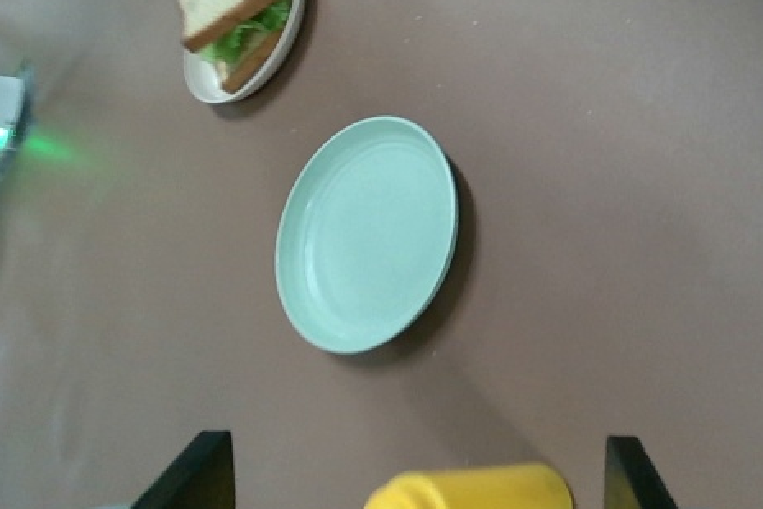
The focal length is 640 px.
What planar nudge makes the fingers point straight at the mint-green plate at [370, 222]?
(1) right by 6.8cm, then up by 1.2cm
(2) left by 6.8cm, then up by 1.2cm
2

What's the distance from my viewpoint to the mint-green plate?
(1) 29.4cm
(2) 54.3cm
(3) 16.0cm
2

